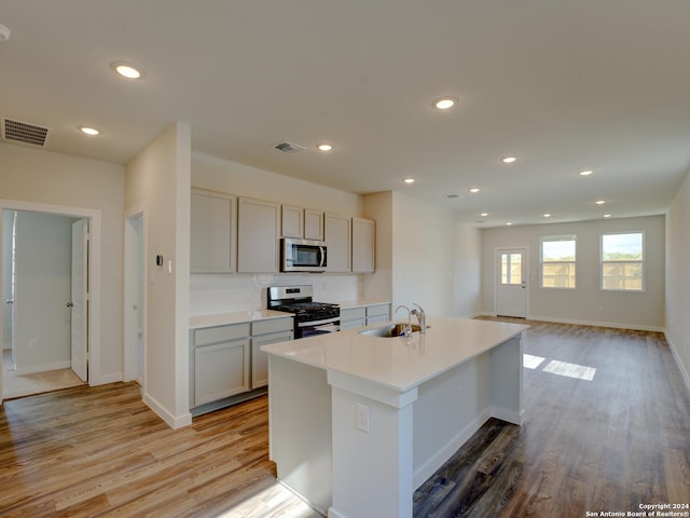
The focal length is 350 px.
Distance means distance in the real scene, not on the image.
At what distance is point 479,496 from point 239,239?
304 centimetres

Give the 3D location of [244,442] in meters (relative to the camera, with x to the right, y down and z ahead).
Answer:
(-0.79, 1.45, 2.76)

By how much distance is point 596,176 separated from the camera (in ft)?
14.9

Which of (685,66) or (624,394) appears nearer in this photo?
(685,66)

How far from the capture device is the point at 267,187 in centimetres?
448

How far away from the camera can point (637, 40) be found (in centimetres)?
183

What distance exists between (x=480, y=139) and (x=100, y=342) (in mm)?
4622

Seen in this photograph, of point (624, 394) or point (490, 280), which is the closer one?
point (624, 394)

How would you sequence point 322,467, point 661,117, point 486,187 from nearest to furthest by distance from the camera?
1. point 322,467
2. point 661,117
3. point 486,187

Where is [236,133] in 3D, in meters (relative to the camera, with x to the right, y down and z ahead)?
(-0.98, -1.14, 3.18)

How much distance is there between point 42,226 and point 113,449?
340 centimetres

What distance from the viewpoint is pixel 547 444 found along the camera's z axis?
279cm

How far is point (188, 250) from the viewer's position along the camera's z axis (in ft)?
9.92

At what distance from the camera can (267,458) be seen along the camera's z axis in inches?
100

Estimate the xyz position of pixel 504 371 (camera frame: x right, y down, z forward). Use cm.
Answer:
(145, 103, 319)

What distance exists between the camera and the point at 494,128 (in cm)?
304

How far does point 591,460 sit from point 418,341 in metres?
1.55

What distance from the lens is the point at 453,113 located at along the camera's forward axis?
2.76 m

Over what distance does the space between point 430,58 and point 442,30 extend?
244mm

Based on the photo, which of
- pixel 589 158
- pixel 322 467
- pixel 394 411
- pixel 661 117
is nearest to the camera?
pixel 394 411

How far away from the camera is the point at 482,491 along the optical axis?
2.19 metres

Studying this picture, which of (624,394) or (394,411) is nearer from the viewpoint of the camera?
(394,411)

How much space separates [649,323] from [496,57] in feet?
28.3
